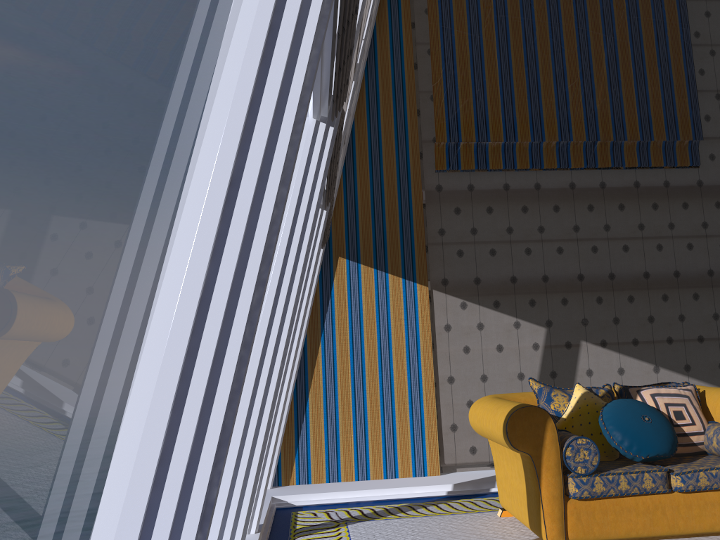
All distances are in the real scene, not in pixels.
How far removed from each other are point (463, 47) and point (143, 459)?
5.70 m

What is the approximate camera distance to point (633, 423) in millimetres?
3716

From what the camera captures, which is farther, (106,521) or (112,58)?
(112,58)

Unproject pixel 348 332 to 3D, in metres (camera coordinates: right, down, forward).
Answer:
(-0.23, 0.50, 5.64)

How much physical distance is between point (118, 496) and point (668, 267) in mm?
5222

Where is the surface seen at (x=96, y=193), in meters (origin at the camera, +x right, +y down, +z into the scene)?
(-9.29, -2.78, 20.93)

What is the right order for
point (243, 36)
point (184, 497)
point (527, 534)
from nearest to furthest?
point (184, 497)
point (243, 36)
point (527, 534)

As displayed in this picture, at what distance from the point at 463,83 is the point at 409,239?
5.22 ft

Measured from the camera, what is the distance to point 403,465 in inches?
217

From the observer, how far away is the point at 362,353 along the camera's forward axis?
562 cm

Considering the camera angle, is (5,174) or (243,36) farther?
(5,174)

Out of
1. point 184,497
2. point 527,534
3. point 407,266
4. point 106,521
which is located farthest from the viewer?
point 407,266

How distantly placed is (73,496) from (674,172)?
727 inches

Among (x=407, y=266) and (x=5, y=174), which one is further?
(x=5, y=174)

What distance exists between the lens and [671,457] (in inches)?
158

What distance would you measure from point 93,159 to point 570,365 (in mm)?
19732

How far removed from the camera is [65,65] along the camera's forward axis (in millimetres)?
21794

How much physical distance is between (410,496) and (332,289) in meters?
1.90

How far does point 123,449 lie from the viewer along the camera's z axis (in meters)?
3.06

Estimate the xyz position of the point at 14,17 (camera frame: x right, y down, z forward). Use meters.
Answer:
(-12.31, -8.87, 21.38)

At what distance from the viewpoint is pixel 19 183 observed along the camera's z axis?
2025 cm

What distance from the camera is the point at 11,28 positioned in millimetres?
21251

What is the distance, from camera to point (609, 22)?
6.19m
